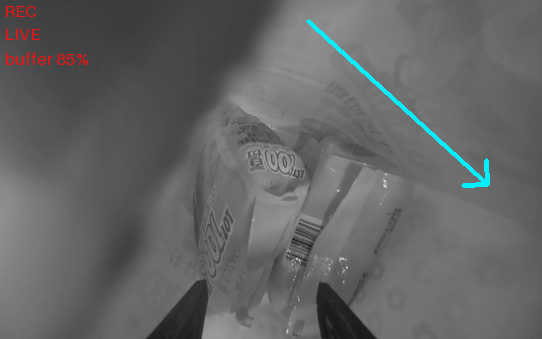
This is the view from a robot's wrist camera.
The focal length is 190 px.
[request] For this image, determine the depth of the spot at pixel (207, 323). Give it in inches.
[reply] approx. 6.4 inches
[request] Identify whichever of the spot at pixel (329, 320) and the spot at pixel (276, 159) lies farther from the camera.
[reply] the spot at pixel (276, 159)
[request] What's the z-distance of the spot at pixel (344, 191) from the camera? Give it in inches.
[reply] approx. 4.7 inches
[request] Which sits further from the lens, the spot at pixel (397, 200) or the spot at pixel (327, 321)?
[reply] the spot at pixel (397, 200)
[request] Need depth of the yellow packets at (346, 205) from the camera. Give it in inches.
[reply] approx. 4.8 inches
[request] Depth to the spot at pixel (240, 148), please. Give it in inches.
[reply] approx. 4.5 inches
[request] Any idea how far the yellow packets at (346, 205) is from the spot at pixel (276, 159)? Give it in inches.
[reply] approx. 2.1 inches
